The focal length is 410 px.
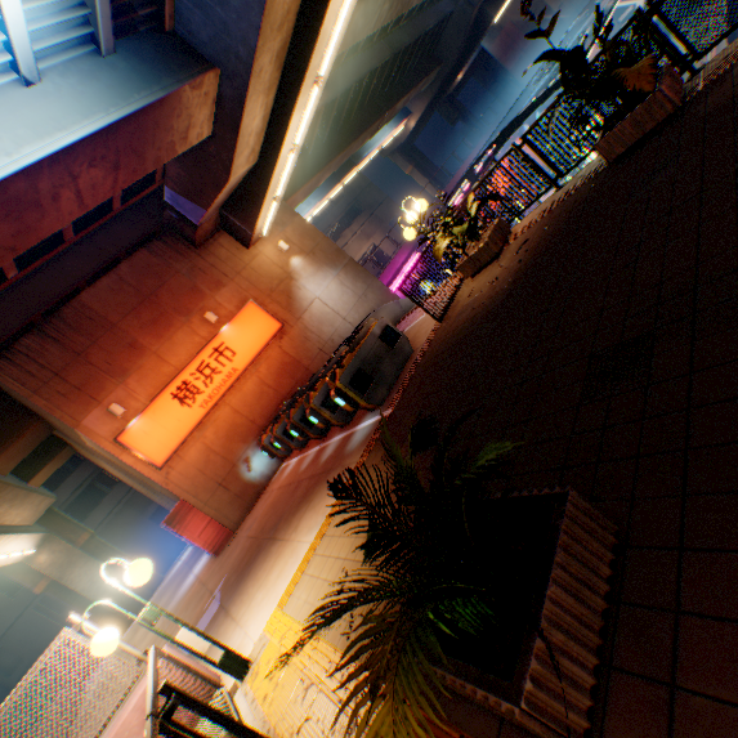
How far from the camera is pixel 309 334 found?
17.3 meters

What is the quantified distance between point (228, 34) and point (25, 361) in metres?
10.9

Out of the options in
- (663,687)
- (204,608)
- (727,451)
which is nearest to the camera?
(663,687)

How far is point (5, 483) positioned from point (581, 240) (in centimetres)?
1814

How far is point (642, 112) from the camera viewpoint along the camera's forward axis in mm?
5464

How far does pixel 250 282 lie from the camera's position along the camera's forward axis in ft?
55.4

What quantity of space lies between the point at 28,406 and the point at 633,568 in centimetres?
1861

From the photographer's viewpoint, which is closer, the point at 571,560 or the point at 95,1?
the point at 571,560

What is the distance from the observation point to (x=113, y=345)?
1407 cm

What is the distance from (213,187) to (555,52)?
426 inches

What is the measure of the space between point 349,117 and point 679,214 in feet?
95.0

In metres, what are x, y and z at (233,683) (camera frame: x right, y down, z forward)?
(-1.79, 4.18, 5.76)

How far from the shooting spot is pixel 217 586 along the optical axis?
422 inches

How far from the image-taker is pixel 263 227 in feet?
54.8

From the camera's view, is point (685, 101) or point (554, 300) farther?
point (685, 101)

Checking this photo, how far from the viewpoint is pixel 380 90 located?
3015 centimetres

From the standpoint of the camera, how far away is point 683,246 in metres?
3.45

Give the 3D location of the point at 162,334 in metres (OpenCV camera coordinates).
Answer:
(-7.22, -1.27, 14.83)

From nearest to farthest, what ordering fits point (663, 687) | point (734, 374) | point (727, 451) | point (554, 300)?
point (663, 687), point (727, 451), point (734, 374), point (554, 300)

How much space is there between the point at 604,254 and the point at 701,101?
2.67m

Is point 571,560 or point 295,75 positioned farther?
point 295,75

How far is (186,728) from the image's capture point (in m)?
3.76

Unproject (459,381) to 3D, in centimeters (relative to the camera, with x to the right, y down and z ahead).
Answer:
(130, 17, 583)
